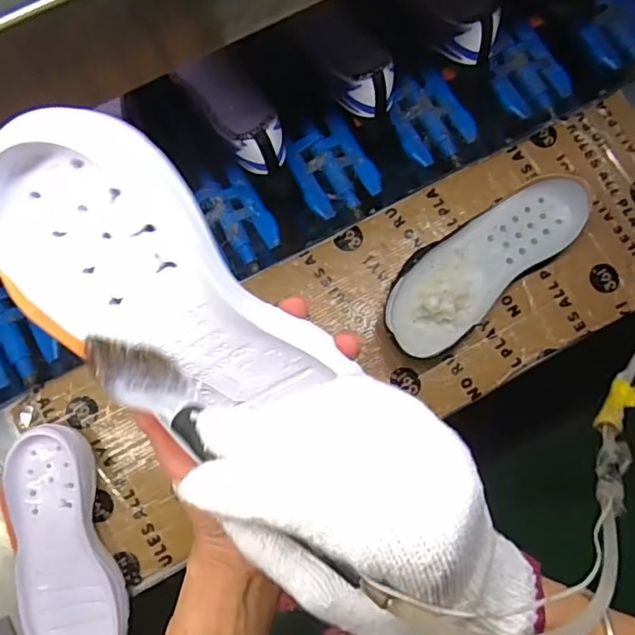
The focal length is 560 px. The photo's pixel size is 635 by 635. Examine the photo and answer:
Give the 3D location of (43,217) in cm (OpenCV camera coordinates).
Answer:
(-11.7, -4.3, 23.7)

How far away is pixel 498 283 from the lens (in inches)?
23.28

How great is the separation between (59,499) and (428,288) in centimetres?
43.1

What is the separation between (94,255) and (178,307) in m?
0.043

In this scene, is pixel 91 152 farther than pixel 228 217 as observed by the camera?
No

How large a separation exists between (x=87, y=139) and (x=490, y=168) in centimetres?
50.4

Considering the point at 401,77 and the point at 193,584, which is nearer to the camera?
the point at 193,584

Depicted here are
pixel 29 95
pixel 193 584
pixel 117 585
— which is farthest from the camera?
pixel 29 95

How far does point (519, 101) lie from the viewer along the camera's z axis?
26.45 inches

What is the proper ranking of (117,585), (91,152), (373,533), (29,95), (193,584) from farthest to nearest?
(29,95) → (117,585) → (193,584) → (91,152) → (373,533)

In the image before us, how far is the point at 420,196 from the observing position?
625 millimetres

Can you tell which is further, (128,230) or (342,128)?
(342,128)

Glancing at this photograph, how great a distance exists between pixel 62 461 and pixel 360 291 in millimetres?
352

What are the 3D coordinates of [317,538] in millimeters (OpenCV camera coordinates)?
(0, 73, 185)

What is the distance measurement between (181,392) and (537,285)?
47.9cm

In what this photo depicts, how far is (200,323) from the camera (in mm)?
263

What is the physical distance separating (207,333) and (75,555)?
40.4 centimetres

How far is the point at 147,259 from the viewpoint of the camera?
0.246 m

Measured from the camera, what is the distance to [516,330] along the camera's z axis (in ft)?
1.991

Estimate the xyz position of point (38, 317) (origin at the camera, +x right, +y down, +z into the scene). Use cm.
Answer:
(-11.6, 0.0, 23.2)

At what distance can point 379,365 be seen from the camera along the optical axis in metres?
0.600

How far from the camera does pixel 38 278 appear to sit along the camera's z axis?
0.791 ft

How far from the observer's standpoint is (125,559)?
563 mm
